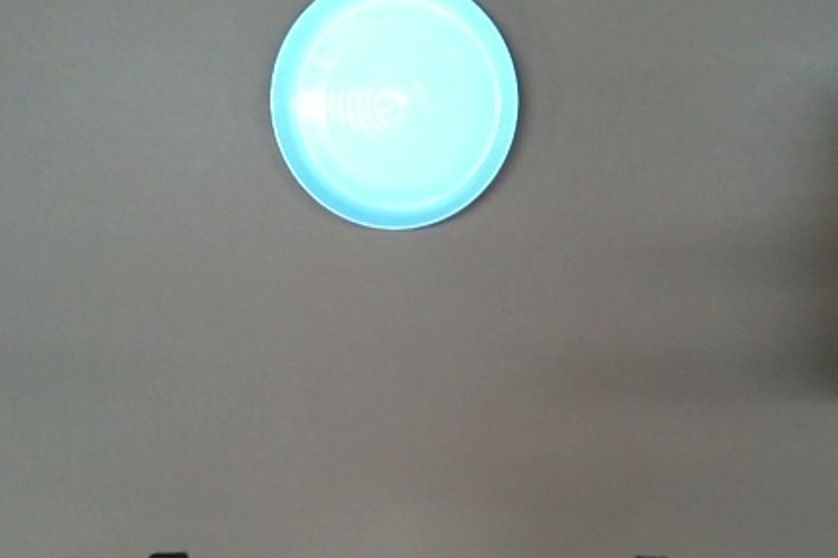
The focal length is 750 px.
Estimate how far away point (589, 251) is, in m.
0.583
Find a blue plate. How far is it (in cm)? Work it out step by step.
Position in the image: (394, 80)
Edge pixels: (305, 11), (484, 189)
Apparent size = √((484 − 305)² + (189 − 11)²) = 252 px
Real size ≈ 18.5 cm
Depth = focal length × real size / apparent size = 750 × 18.5 / 252 = 55.1 cm
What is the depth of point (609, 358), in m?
0.599
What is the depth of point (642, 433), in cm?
61.0
